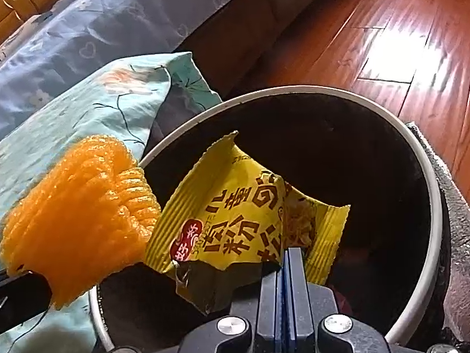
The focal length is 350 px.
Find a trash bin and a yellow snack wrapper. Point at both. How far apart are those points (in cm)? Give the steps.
Trash bin: pixel (336, 144), depth ≈ 22.9 cm
Yellow snack wrapper: pixel (233, 216), depth ≈ 11.1 cm
Gap across the image ≈ 6.2 cm
Depth gap = 22.9 − 11.1 = 11.8 cm
Total distance = √(gap across the image² + depth gap²) = √(6.2² + 11.8²) = 13.3 cm
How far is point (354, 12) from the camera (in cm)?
121.2
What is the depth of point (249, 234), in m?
0.10
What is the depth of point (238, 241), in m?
0.10
